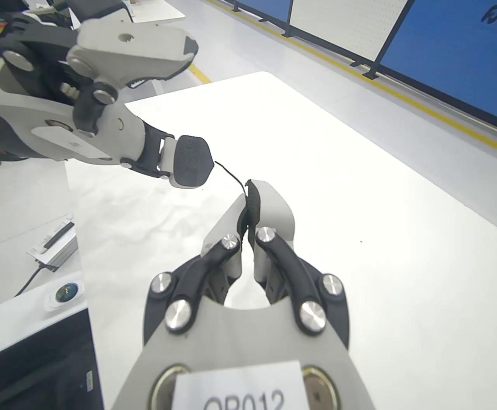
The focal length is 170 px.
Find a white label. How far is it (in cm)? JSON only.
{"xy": [241, 384], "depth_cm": 4.3}
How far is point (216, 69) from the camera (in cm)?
179.5
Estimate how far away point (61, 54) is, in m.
0.08
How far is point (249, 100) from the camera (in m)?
0.44
